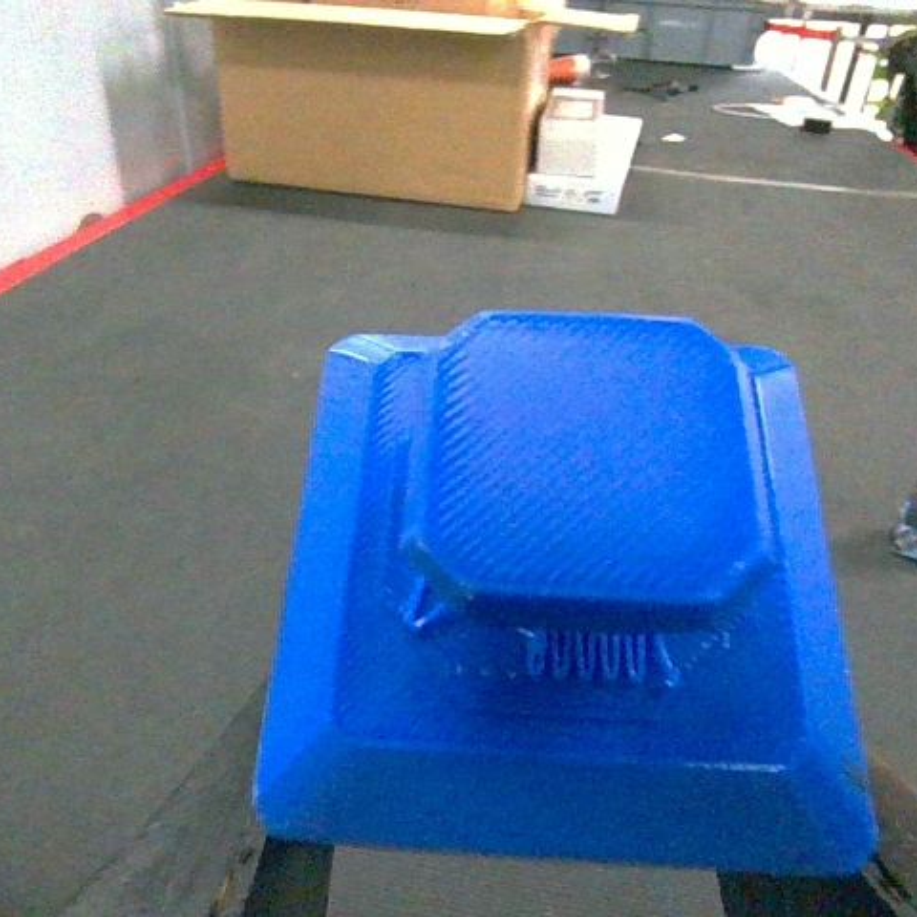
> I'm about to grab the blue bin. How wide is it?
48 mm, roughly.
